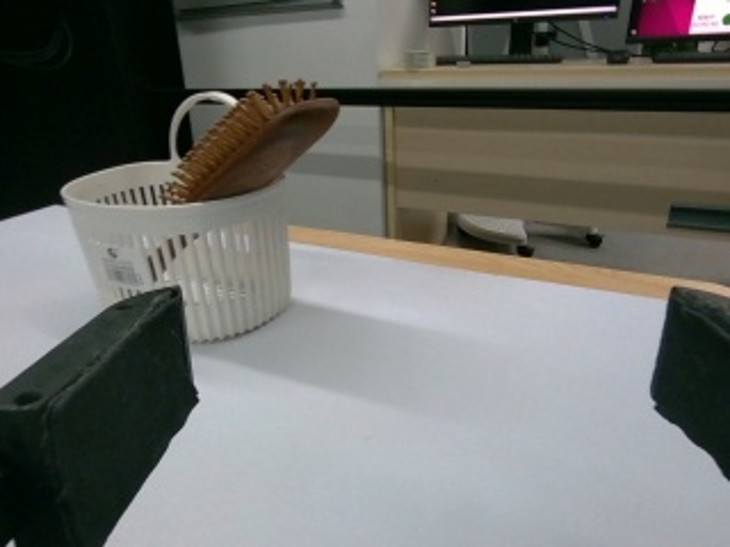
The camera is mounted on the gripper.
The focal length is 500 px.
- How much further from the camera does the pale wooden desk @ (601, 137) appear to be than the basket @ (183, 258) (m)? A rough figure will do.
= 1.0
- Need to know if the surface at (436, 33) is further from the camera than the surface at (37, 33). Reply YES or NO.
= YES
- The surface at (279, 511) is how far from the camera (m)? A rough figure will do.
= 0.2
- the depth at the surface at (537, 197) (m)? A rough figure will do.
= 1.4
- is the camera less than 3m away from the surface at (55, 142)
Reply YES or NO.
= YES
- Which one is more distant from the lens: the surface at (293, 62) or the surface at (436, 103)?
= surface at (293, 62)
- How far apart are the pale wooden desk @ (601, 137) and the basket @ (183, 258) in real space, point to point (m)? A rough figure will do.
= 1.2
